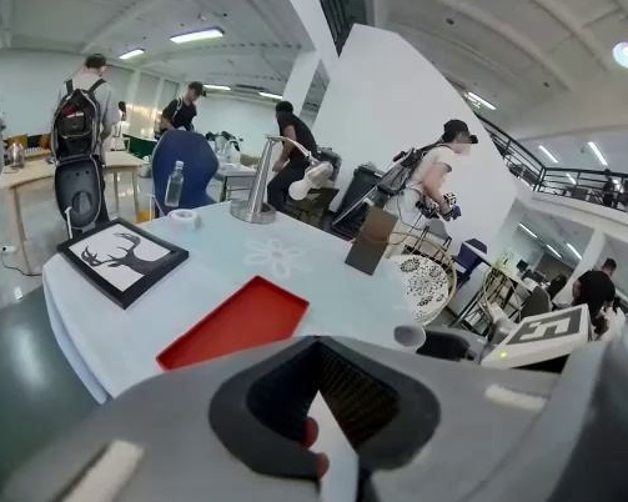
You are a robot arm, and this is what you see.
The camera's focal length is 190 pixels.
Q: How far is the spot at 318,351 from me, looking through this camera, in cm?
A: 10.0
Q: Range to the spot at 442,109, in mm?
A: 2136
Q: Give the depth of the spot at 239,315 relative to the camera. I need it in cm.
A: 24.7
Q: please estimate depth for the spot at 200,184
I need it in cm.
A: 104.3
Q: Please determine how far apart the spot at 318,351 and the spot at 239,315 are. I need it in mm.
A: 185
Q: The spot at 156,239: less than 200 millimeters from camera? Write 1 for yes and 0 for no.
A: 0
